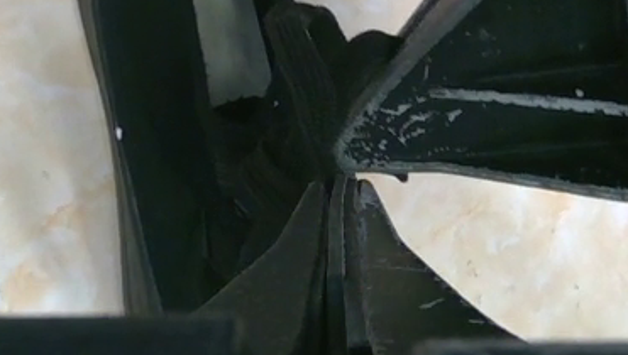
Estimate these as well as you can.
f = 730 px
So how far away from us is the surface at (232, 103) in this picture? I need it in cm. Just the number.
25.4
For this image, determine the depth of the surface at (368, 212). I need it in cm. Just the number.
13.0
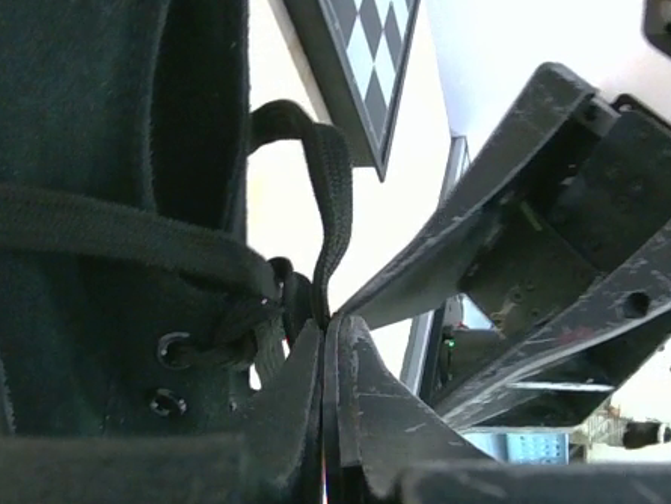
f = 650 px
So how far away from us is the surface at (222, 181) in this picture? I need it in cm. Just the number.
15.6
For this image, determine the depth of the surface at (41, 424). I need it in cm. Just the number.
13.6
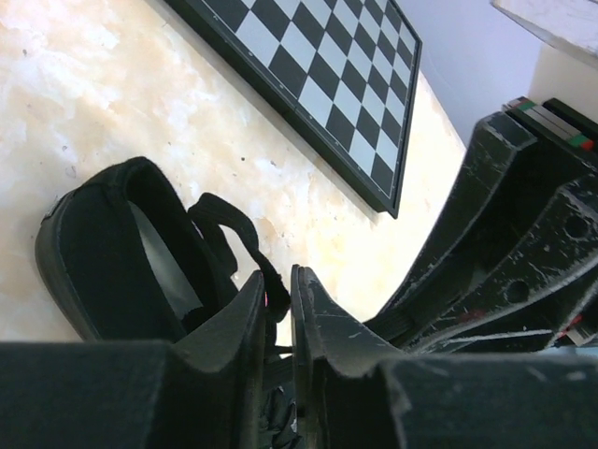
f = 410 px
So how far away from us is the surface at (504, 252) in this picture? I need it in cm. Just the number.
17.4
For this image, determine the depth of the surface at (529, 315). I need it in cm. Just the number.
17.7
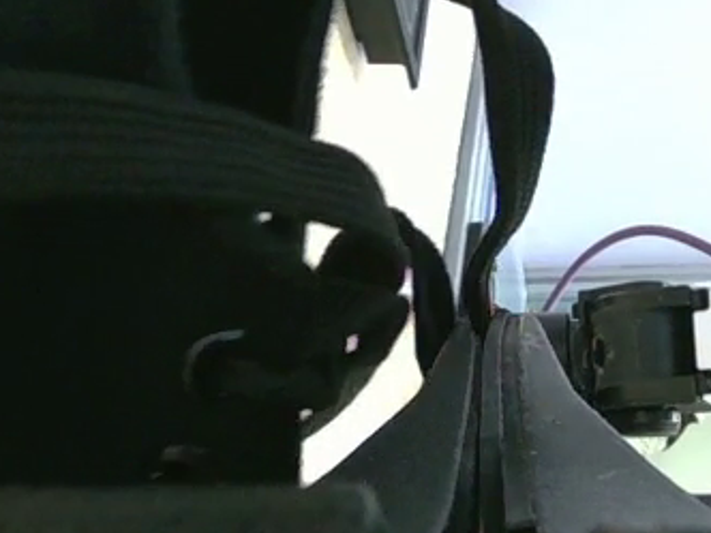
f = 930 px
So how far away from us is the surface at (455, 97) in this picture? I need it in cm. Just the number.
58.6
For this image, determine the depth of the surface at (110, 305). I need it in cm. Just the number.
11.1
